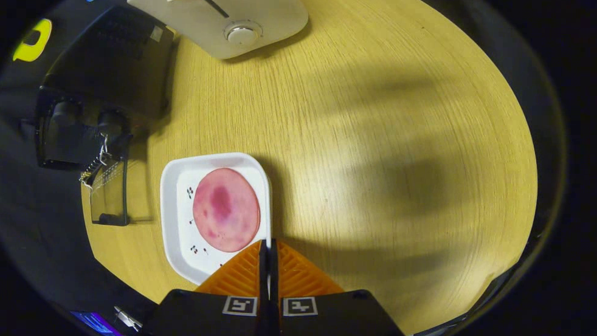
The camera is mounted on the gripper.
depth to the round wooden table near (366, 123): 14.3cm
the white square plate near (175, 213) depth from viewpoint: 19.3cm
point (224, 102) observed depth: 19.8cm
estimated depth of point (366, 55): 14.7cm
